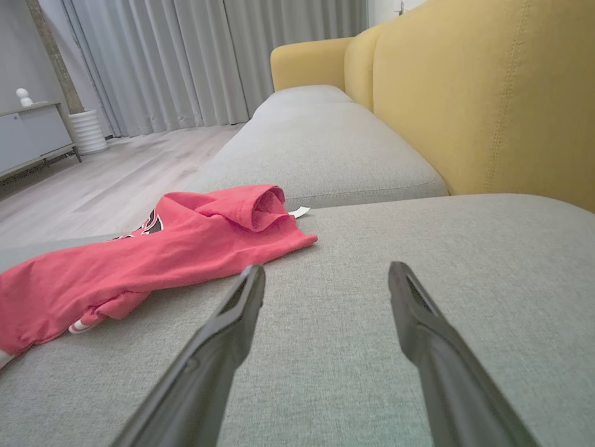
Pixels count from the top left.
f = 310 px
> Work out how far the yellow backrest @ (x=514, y=93) is from the camera's viewpoint. [inches]
Write "NOT_FOUND" for anything that's not in the picture.
17.4 inches
> What's the distance between the surface at (x=594, y=368) and the surface at (x=210, y=117) (inches)?
151.4 inches
> Estimate the true distance between the surface at (x=321, y=285) and the garment @ (x=173, y=255). [inches]
Write "NOT_FOUND" for anything that's not in the picture.
5.0 inches
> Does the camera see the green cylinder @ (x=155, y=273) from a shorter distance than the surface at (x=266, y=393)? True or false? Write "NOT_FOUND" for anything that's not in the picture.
NOT_FOUND
